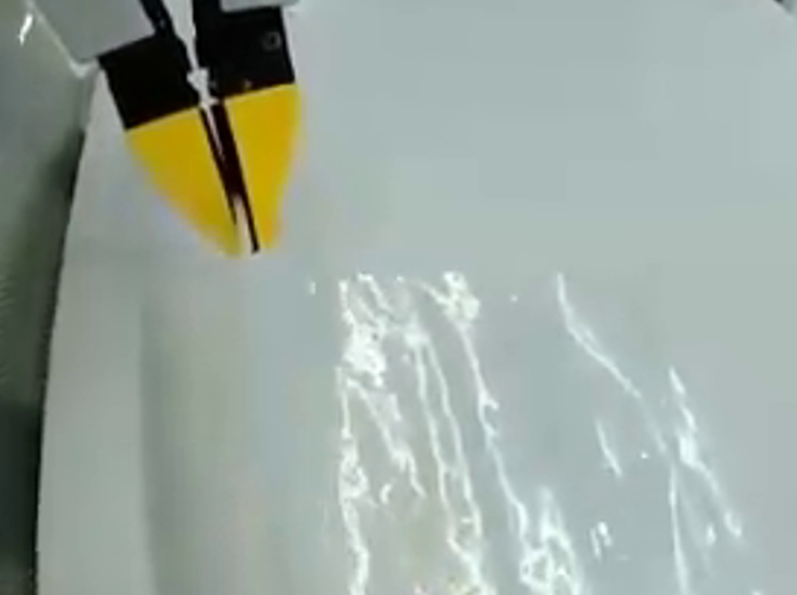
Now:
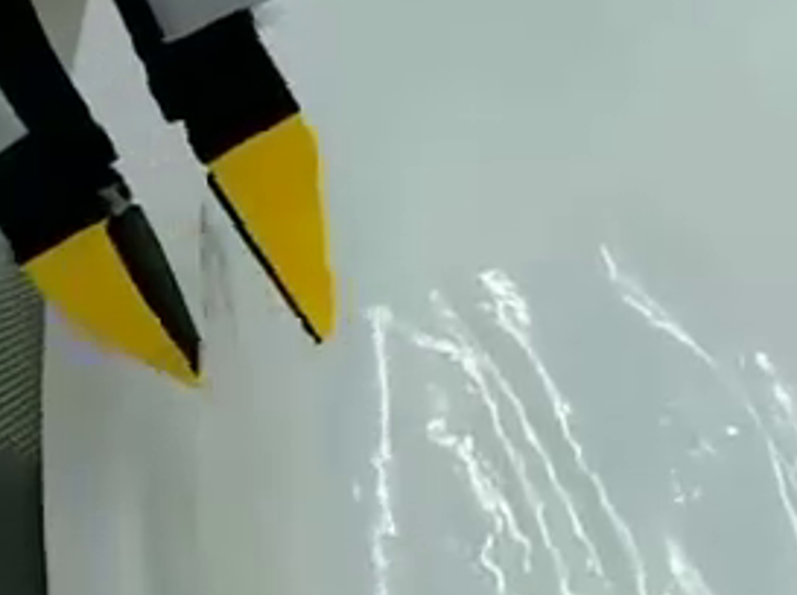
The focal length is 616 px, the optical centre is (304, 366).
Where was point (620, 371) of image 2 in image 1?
[548, 384]
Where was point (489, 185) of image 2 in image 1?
[458, 211]
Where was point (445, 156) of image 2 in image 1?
[424, 180]
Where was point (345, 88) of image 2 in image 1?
[345, 108]
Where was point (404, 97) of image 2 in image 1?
[396, 123]
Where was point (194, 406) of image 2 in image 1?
[179, 364]
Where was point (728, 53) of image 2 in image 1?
[706, 119]
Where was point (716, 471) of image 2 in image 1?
[624, 479]
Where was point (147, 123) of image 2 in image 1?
hidden
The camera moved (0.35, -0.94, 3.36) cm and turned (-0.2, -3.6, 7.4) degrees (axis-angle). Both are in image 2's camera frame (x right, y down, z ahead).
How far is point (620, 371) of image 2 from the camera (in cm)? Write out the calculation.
In image 1: (548, 384)
Lens distortion: too large to triangulate
Depth ≈ 19.1 cm
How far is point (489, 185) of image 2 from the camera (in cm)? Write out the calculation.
In image 1: (458, 211)
Lens distortion: too large to triangulate
Depth ≈ 24.5 cm
